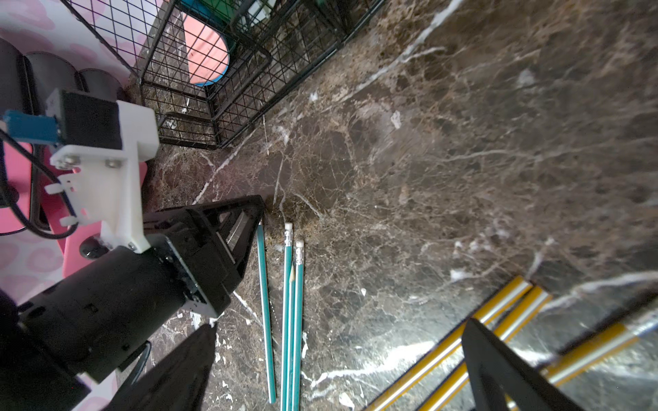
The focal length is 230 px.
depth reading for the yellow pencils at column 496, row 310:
12.9 cm
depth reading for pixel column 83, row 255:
32.0 cm
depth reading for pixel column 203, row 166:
30.2 cm
